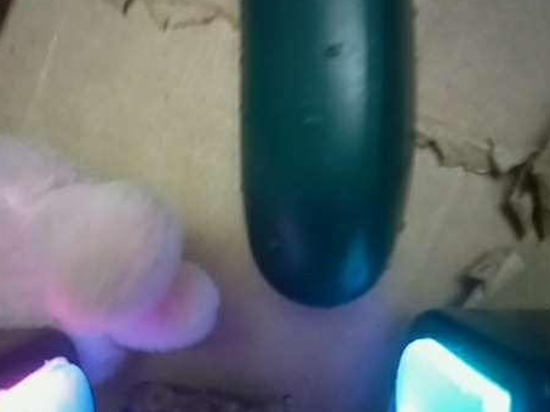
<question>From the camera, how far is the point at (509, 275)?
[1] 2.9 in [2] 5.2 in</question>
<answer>1</answer>
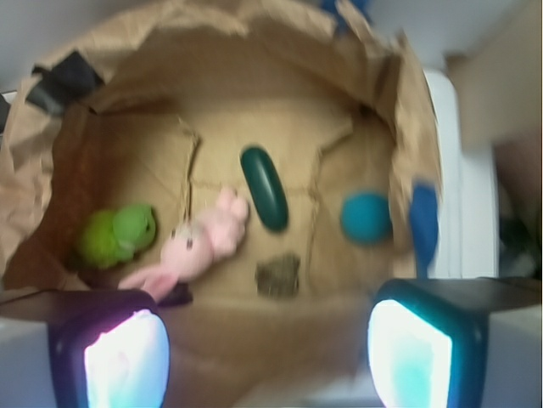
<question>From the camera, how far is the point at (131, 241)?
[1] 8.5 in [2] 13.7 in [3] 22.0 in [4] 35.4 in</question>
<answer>1</answer>
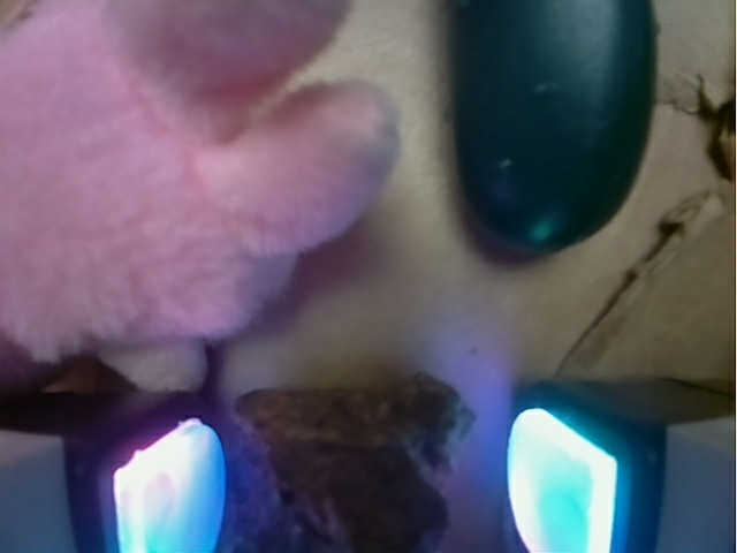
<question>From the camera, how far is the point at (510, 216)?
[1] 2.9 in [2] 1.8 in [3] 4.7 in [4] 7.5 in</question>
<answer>2</answer>
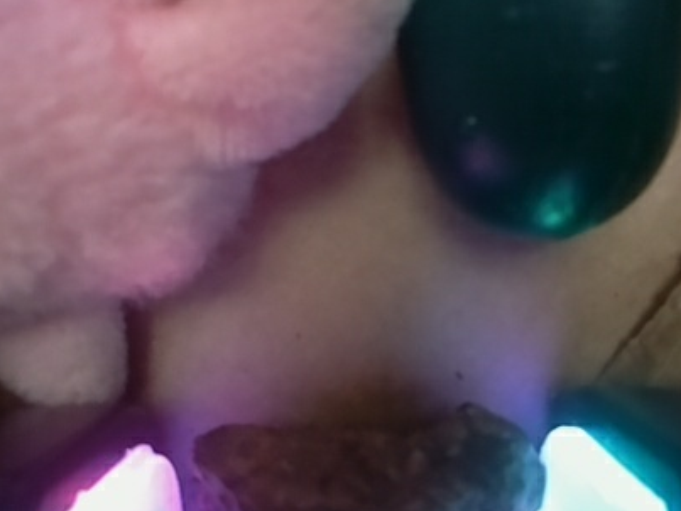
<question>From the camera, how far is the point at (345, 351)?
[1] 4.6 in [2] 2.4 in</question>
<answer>2</answer>
